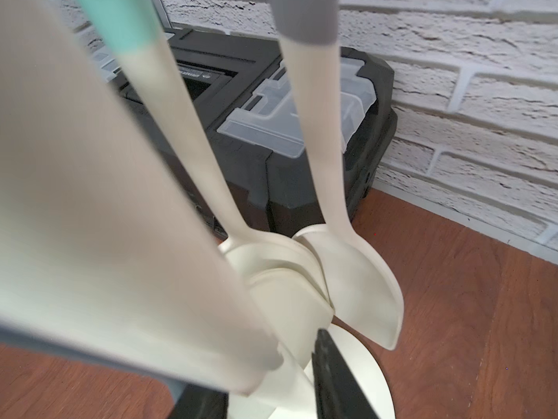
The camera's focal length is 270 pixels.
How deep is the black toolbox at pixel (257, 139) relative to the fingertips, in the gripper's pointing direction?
Approx. 5.6 in.
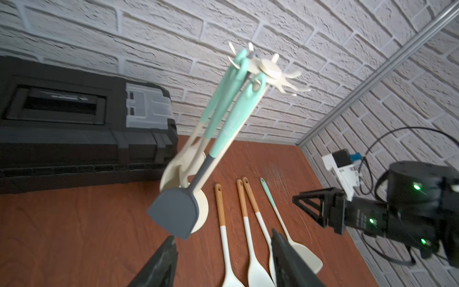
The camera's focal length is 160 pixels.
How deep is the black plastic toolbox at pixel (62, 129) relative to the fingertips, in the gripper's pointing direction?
Approx. 7.6 in.
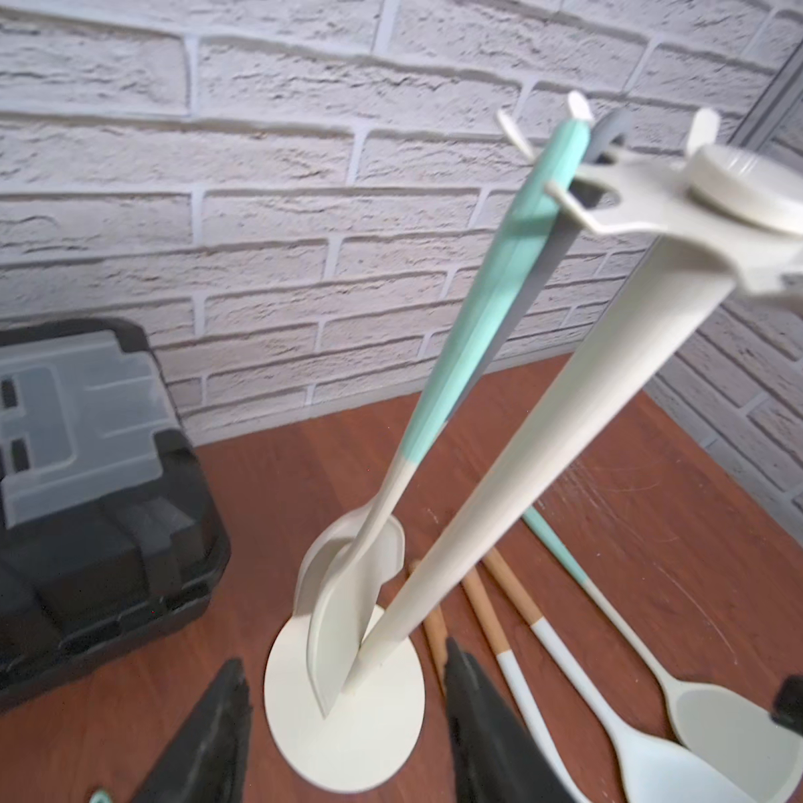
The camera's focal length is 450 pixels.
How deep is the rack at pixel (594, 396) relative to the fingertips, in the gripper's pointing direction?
Approx. 1.9 in.
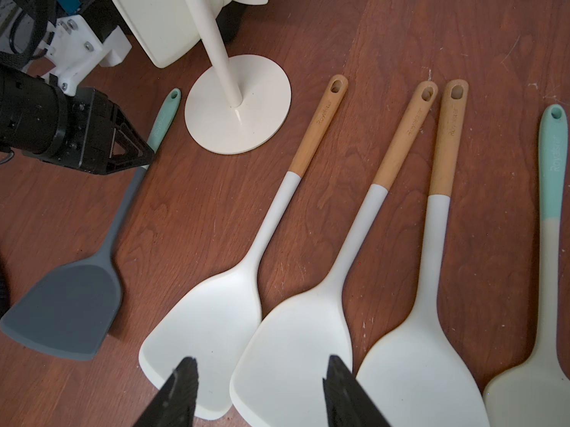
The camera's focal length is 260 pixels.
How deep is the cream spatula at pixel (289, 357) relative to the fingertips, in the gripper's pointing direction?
Approx. 3.3 in.
